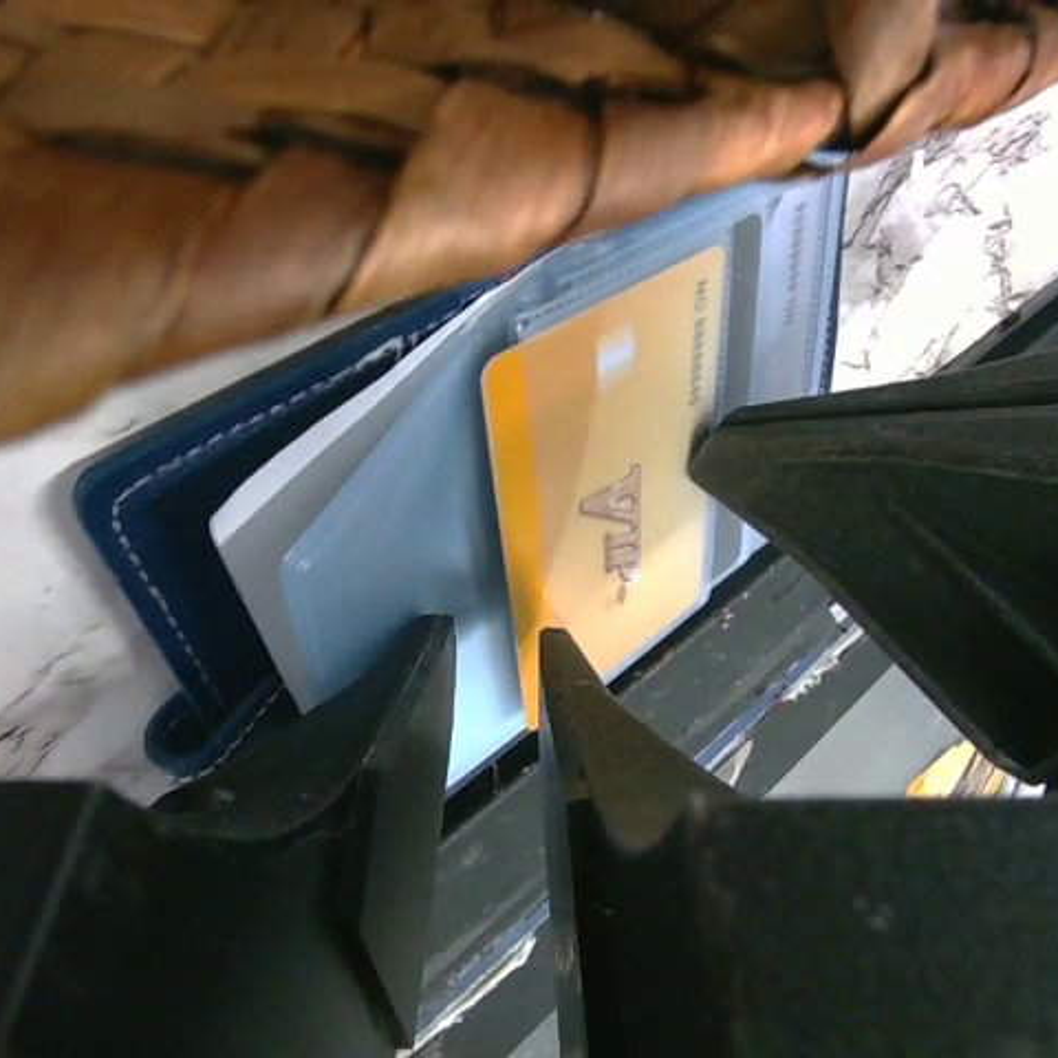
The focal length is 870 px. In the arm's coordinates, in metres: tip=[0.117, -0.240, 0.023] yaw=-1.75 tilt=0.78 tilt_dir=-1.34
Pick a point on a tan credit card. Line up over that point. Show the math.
Tan credit card: pixel (598, 406)
Where the gripper would land: (465, 632)
Error right in the picture ≈ 0.026 m
Error up in the picture ≈ 0.037 m
Picture right, in the arm's axes = (cos(yaw), sin(yaw)) = (cos(-1.75), sin(-1.75)) = (-0.178, -0.984)
Picture up, in the arm's axes = (-sin(yaw), cos(yaw)) = (0.984, -0.178)
Move = error right × picture right + error up × picture up = 0.026 × (-0.178, -0.984) + 0.037 × (0.984, -0.178) = (0.032, -0.032) m
Goal = tip + move = (0.117, -0.240) + (0.032, -0.032) = (0.149, -0.272) m
Distance to move = √(0.032² + (-0.032)²) = 0.045 m
Lined up already (within 0.02 m)? 0.045 ≥ 0.02, so no
